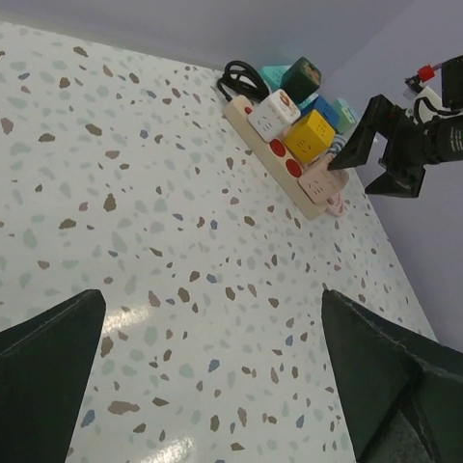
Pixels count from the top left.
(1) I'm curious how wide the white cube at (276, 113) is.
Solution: About 7.4 cm.
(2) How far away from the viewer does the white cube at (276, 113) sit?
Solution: About 59.9 cm.
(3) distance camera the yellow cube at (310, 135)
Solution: About 64.2 cm.
